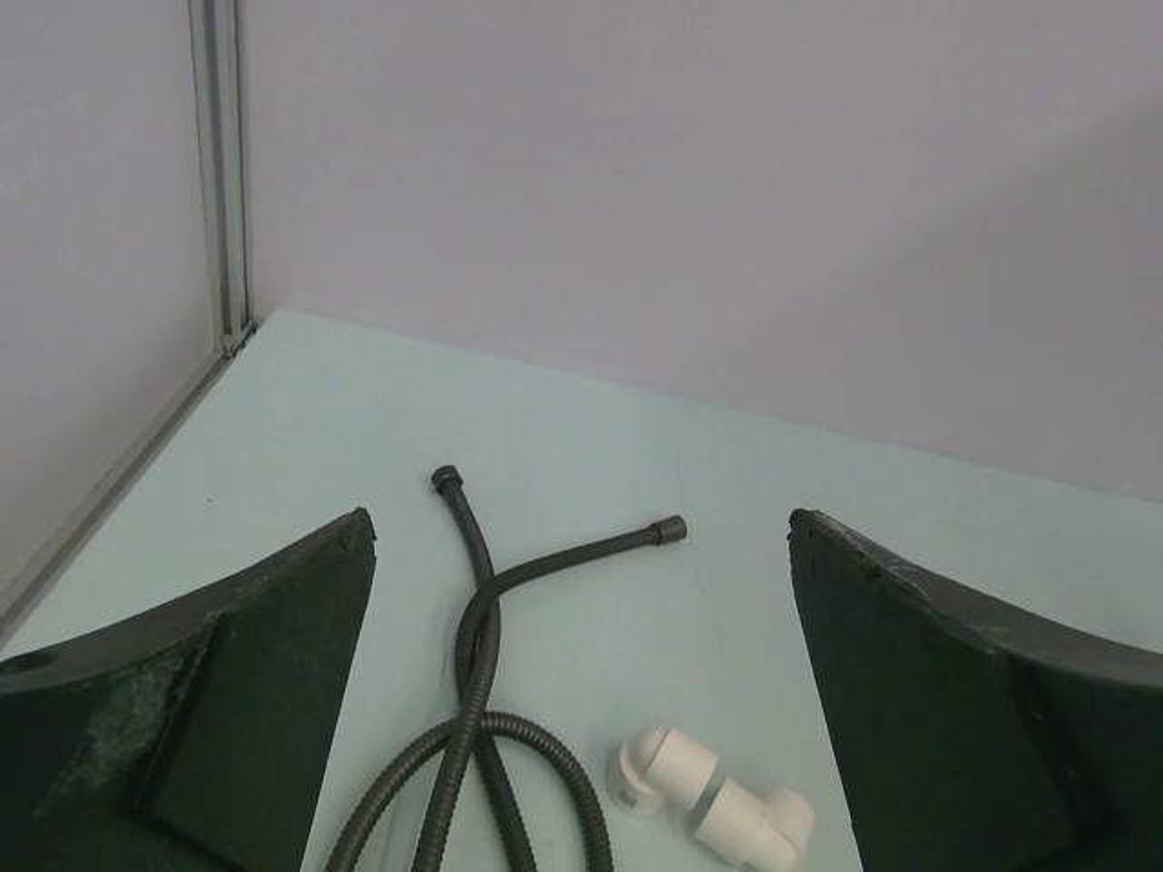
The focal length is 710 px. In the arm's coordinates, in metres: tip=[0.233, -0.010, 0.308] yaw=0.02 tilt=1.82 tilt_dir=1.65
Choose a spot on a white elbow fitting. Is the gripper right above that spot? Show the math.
White elbow fitting: at (760, 834)
Spot straight below the gripper: below the picture
Error right in the picture: about 0.165 m
Error up in the picture: about 0.074 m
Picture right, in the arm's axes = (cos(yaw), sin(yaw)) = (cos(0.02), sin(0.02)) = (1.000, 0.020)
Picture up, in the arm's axes = (-sin(yaw), cos(yaw)) = (-0.020, 1.000)
Move = error right * picture right + error up * picture up = 0.165 * (1.000, 0.020) + 0.074 * (-0.020, 1.000) = (0.164, 0.077) m
Goal = tip + move = (0.233, -0.010) + (0.164, 0.077) = (0.397, 0.067) m
Length of the move = sqrt(0.164^2 + 0.077^2) = 0.181 m
Lined up (within 0.02 m)? 0.181 >= 0.02, so no
